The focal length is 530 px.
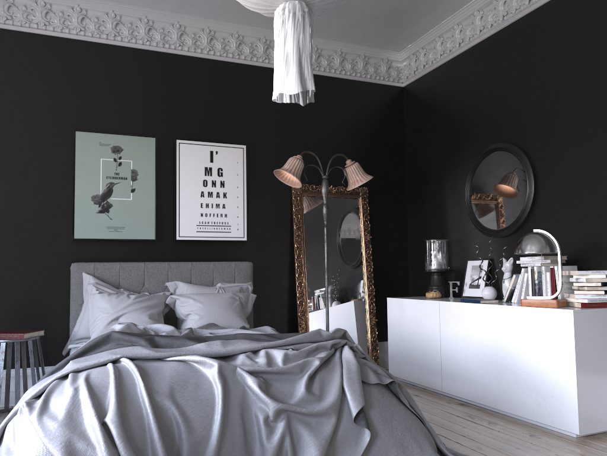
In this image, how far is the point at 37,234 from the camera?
499 centimetres

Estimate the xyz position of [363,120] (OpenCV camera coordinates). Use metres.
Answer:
(0.74, -1.45, 6.47)

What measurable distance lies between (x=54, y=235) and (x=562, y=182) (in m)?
4.65

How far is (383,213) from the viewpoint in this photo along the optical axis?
6.49 metres

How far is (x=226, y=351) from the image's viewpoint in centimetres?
317

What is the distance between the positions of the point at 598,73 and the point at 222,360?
363 cm

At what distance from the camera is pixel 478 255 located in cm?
542

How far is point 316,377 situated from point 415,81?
4.58 m

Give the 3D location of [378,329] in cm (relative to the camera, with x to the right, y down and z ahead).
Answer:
(91, 109, 635)

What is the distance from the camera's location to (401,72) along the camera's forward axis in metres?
6.67

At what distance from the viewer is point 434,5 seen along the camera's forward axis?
543 centimetres

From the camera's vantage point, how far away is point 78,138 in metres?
5.14

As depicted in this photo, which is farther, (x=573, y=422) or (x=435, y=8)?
(x=435, y=8)

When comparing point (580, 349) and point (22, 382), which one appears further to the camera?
point (22, 382)

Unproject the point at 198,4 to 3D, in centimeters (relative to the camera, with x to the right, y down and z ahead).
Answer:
(-107, -238, 535)

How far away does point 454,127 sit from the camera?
5.79 metres

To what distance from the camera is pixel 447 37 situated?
19.2 ft

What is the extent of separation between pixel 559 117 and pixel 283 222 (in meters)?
2.96

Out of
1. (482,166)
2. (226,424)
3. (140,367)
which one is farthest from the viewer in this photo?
(482,166)

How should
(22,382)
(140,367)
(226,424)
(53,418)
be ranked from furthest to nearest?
(22,382) → (140,367) → (226,424) → (53,418)

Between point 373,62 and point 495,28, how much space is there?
170 cm

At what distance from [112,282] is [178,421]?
2732mm

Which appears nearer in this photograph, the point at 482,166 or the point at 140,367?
the point at 140,367
